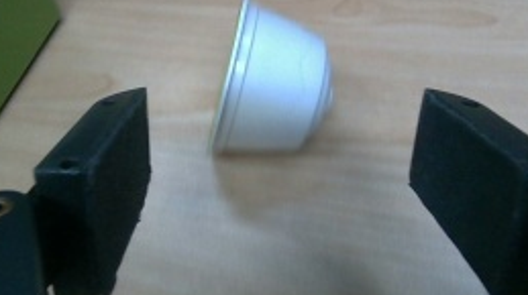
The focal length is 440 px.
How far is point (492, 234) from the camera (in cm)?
7.4
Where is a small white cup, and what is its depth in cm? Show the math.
Location: (276, 96)
Edge pixels: (263, 151), (294, 22)
Size in pixels = √((294 − 263)² + (151 − 22)²) = 133 px
True size ≈ 4.0 cm
Depth = focal length × true size / size in pixels = 440 × 4.0 / 133 = 13.2 cm
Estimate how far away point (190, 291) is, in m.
0.128
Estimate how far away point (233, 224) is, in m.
0.139
